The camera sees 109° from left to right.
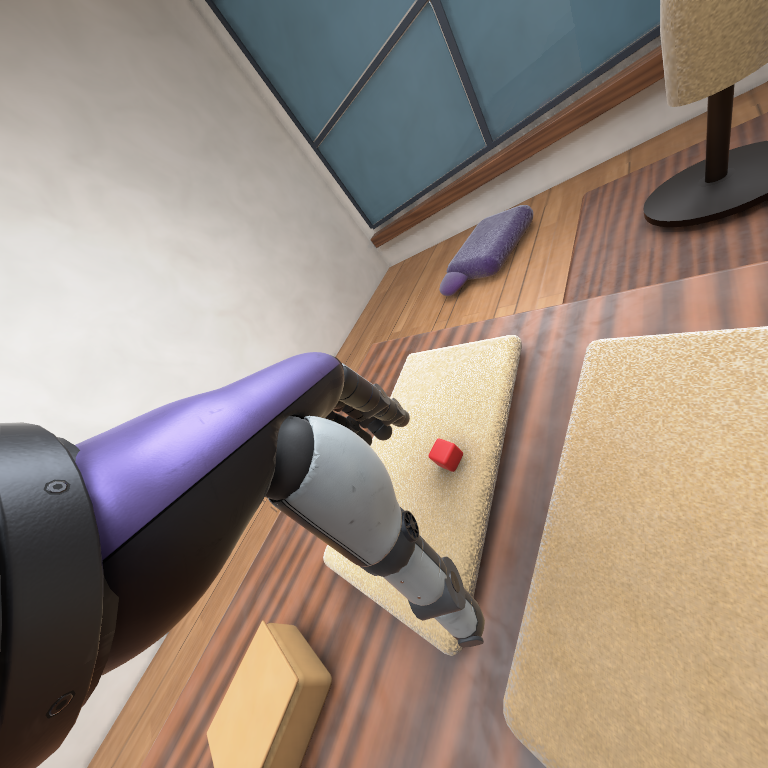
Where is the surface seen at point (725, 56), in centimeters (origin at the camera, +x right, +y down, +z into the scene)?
(104.5, -100.2, 83.3)

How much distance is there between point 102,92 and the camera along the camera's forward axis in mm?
1908

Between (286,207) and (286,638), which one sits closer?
(286,638)

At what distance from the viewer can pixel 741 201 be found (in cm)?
102.2

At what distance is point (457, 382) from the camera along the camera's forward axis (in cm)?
49.2

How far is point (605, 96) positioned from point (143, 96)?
128.41 inches

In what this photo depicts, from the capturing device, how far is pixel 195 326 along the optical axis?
2240mm

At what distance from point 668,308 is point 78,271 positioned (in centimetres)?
288.5

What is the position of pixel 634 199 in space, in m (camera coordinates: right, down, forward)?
(1.337, -0.985, 1.452)

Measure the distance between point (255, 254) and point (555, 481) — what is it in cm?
299.0

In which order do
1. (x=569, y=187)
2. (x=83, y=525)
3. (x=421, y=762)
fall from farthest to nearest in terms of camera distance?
(x=569, y=187), (x=421, y=762), (x=83, y=525)

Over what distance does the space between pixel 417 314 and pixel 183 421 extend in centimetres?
254.2

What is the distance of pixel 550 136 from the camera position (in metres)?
1.976

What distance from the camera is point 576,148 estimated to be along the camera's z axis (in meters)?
2.081

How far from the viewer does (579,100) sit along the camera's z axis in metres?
1.832

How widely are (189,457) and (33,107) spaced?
125.67 inches

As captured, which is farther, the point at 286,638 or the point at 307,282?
the point at 307,282

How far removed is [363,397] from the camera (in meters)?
0.252

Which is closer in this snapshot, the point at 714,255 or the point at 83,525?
the point at 83,525

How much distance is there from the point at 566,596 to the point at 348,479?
269 millimetres

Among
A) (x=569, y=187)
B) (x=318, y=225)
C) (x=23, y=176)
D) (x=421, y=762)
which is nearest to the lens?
(x=421, y=762)

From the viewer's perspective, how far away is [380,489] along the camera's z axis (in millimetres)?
139

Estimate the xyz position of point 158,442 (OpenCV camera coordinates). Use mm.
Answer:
(-68, 18, 82)
